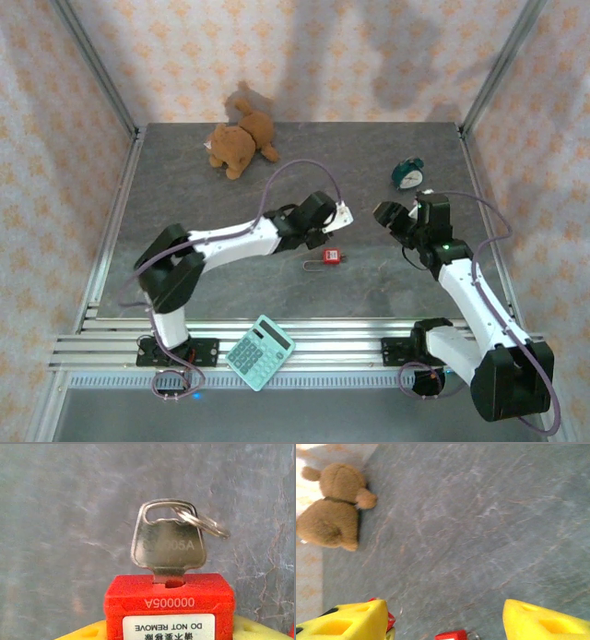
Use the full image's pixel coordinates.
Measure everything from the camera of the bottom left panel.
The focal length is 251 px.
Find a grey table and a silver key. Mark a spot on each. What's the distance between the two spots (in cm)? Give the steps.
Grey table: at (64, 481), depth ≈ 27.1 cm
Silver key: at (168, 545), depth ≈ 7.8 cm
Gap across the image ≈ 13.0 cm
Depth gap = 27.1 − 7.8 = 19.3 cm
Straight-line distance = √(gap across the image² + depth gap²) = √(13.0² + 19.3²) = 23.3 cm
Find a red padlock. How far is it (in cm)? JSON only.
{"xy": [169, 599], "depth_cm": 7.2}
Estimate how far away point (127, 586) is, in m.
0.078
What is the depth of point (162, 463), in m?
0.222
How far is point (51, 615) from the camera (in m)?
0.249
